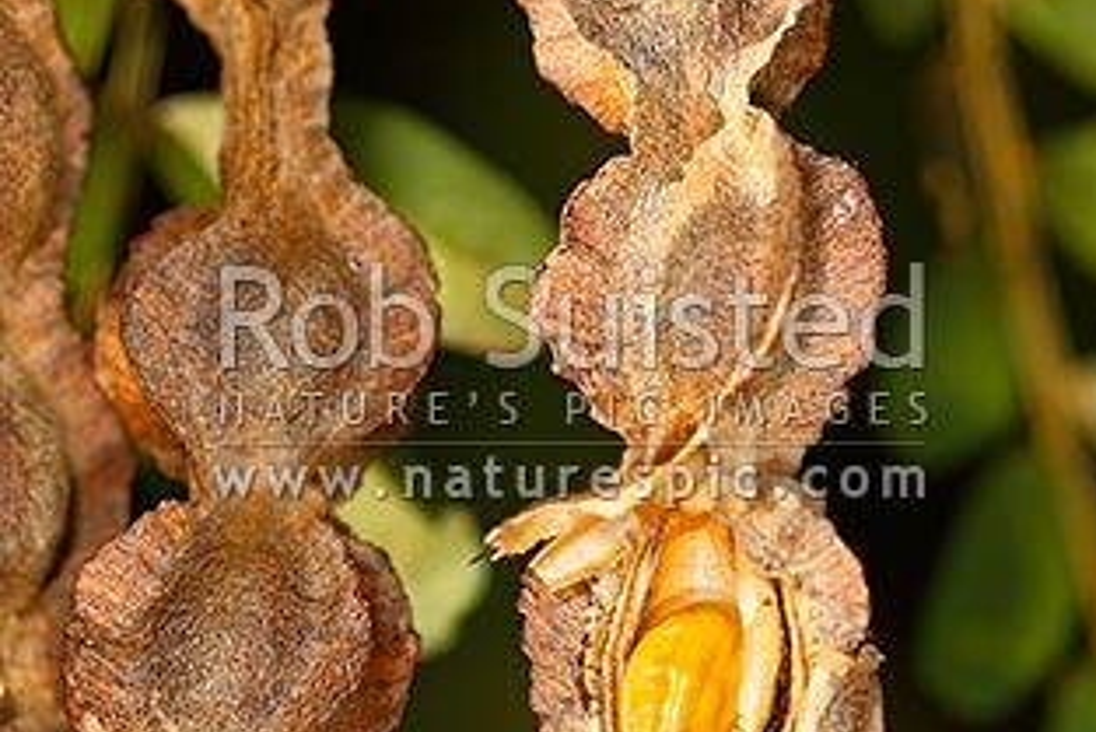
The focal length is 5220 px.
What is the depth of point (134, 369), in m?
0.181
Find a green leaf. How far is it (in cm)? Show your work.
Pixel: (411, 187)
Edge pixels: (159, 103), (540, 260)
Apparent size = sqrt((540 - 159)^2 + (260 - 103)^2) = 412 px
True size ≈ 1.7 cm
Distance from the camera = focal length * true size / apparent size = 5220 * 1.7 / 412 = 21.5 cm
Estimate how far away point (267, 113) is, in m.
0.187
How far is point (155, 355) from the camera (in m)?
0.181
